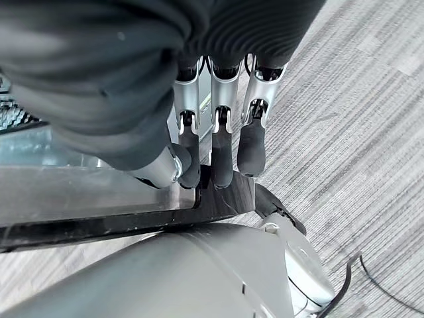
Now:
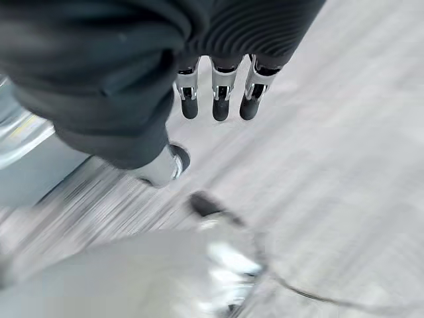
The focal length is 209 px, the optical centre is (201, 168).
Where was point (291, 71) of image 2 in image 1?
[409, 60]
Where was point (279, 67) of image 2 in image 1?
on the gripper
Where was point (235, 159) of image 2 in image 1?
[339, 168]
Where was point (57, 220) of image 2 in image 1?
hidden
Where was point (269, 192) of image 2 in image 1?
[386, 208]
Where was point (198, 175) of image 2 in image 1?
[292, 185]
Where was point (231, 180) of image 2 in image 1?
[334, 192]
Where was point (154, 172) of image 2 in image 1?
on the gripper
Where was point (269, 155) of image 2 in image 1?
[385, 162]
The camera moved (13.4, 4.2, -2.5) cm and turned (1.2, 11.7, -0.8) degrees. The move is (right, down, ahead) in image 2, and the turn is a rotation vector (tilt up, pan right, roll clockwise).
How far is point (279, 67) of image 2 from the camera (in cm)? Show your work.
Match in image 1: it moves with the camera, so can't triangulate
Estimated depth ≈ 10.6 cm
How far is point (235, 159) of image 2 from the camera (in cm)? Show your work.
Match in image 1: (339, 168)
Lens distortion: small
Without the rotation = (339, 168) rotated by (-1.2, -11.7, 0.8) degrees = (284, 174)
Parallax in x = 284 − 235 = 49 px
Pixels from centre = 284 − 201 = 83 px
Depth = (focal length × move right − pixels from centre × move ahead) / parallax = (209 × 13.4 − 83 × (-2.5)) / 49 = (2800.6 − (-207.5)) / 49 = 3008.1 / 49 = 61.4 cm
